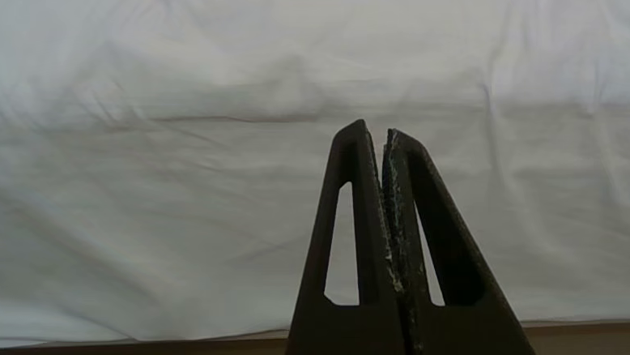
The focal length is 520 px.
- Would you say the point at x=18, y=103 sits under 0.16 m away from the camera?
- no
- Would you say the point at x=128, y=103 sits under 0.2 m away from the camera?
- no
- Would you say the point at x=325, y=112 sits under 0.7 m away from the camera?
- yes
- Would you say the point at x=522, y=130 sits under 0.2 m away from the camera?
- no
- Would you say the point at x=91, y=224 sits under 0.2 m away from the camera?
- no
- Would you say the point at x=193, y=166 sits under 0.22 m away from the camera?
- no
